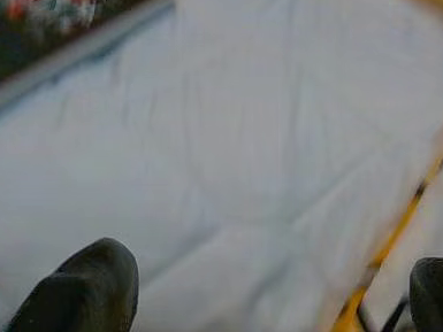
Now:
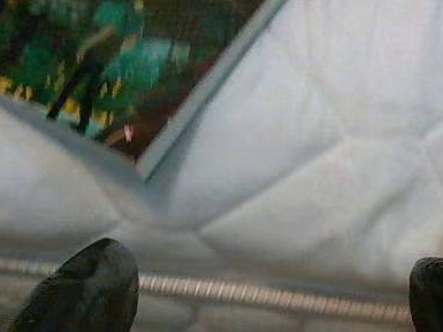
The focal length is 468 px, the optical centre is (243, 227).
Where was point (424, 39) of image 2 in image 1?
[286, 142]
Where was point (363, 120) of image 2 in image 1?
[239, 210]
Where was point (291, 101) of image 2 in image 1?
[174, 195]
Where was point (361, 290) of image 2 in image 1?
out of view
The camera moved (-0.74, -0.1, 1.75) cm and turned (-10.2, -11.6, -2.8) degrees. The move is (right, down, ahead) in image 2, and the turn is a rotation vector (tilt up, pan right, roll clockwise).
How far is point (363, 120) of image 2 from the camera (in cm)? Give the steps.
In image 1: (239, 210)
Lens distortion: small
Corrected for the turn = (239, 210) rotated by (10.2, 11.6, 2.8) degrees = (339, 126)
Shift in x = 339 − 363 = -24 px
Pixels from centre = 339 − 243 = 96 px
Depth = (focal length × move right − pixels from centre × move ahead) / shift = (468 × (-0.74) − 96 × 1.75) / (-24) = (-346.32 − 168) / (-24) = -514.32 / (-24) = 21.4 cm
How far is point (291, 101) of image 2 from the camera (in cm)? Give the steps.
In image 1: (174, 195)
Lens distortion: small
Corrected for the turn = (174, 195) rotated by (10.2, 11.6, 2.8) degrees = (273, 109)
Shift in x = 273 − 291 = -18 px
Pixels from centre = 273 − 243 = 30 px
Depth = (focal length × move right − pixels from centre × move ahead) / shift = (468 × (-0.74) − 30 × 1.75) / (-18) = (-346.32 − 52.5) / (-18) = -398.82 / (-18) = 22.2 cm
